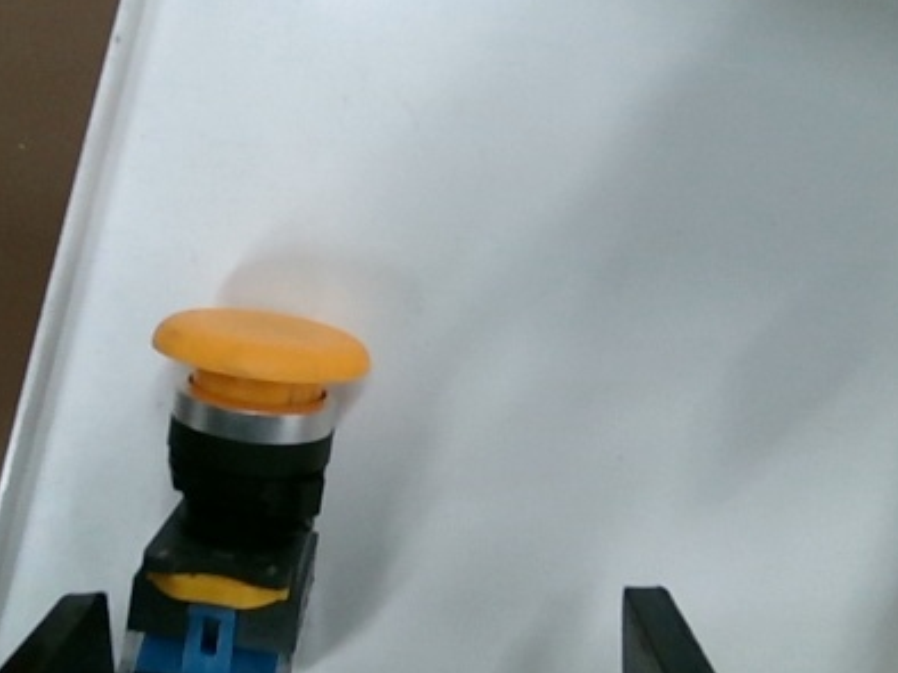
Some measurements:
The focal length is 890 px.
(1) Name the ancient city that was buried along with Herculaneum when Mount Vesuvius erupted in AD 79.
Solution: Pompeii
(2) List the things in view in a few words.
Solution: An orange push button switch, two dark gripper fingers, a white surface
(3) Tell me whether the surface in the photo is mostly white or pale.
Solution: Yes, it is.
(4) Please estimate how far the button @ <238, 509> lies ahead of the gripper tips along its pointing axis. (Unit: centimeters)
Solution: 7.9
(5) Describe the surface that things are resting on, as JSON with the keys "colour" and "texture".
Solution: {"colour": "white", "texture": "smooth"}
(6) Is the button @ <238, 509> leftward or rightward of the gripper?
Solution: left
